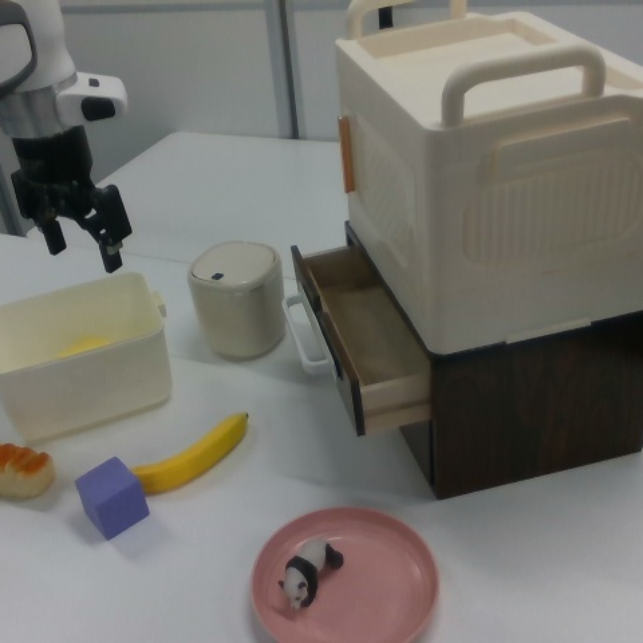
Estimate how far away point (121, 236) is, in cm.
87.5
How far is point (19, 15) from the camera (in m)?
0.725
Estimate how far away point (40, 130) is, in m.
0.805
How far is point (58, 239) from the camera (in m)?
0.958
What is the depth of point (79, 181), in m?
0.855
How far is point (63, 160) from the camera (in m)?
0.835
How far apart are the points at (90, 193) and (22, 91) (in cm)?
12.6
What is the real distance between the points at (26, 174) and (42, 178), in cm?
2.3
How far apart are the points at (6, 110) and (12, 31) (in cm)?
10.2
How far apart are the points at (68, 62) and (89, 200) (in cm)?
14.7
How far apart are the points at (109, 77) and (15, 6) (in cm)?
14.0
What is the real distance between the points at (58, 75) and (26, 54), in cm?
5.9
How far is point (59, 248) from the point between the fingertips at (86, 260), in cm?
4.4
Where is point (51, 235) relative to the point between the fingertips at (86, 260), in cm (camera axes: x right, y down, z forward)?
-4.2, -3.0, 0.5
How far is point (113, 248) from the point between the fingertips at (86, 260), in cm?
6.4
